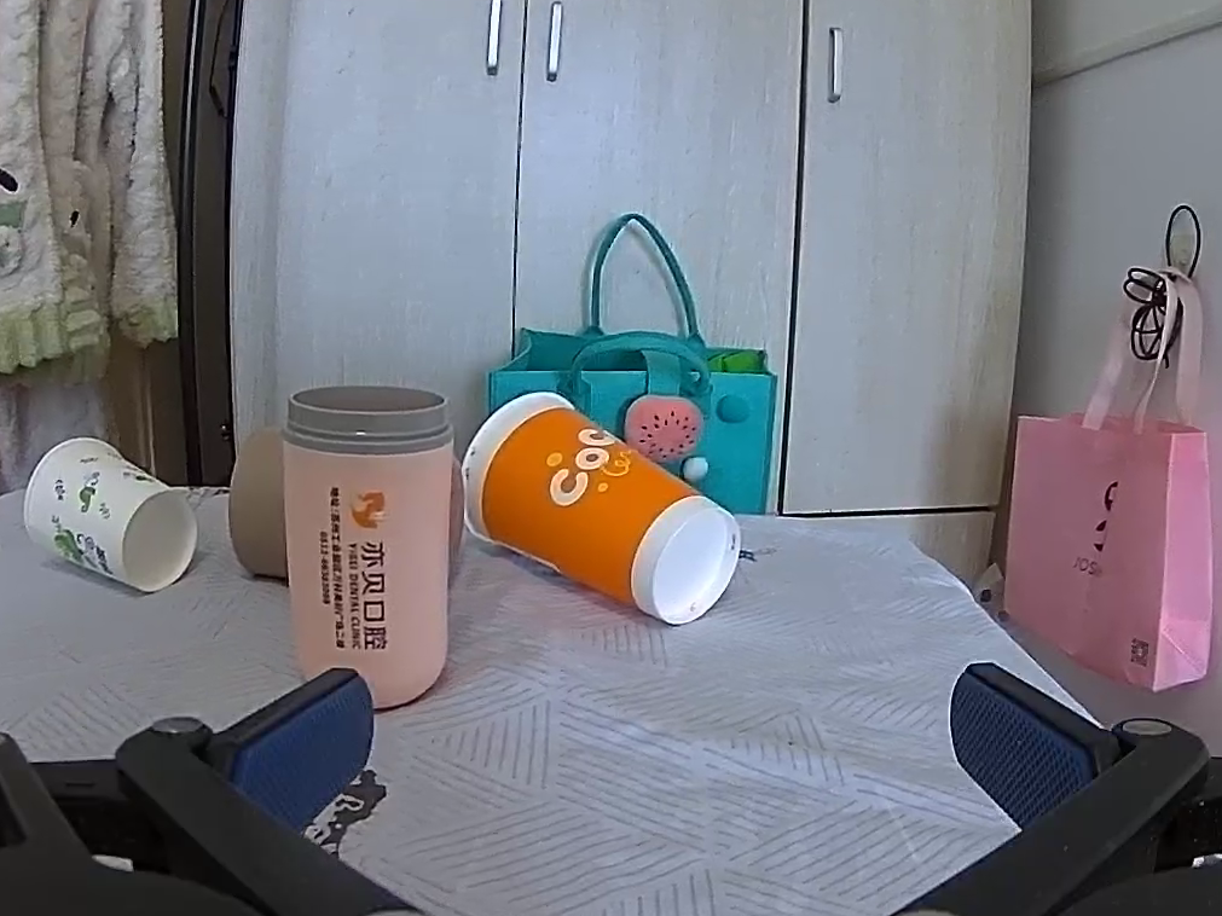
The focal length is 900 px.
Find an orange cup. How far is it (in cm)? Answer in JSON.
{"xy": [557, 487], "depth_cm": 43.2}
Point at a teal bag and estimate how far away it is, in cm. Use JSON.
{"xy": [691, 406], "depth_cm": 90.2}
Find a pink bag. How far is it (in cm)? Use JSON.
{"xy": [1107, 558], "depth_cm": 87.2}
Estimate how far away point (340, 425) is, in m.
0.29
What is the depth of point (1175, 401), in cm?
83.2
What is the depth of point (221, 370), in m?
1.07
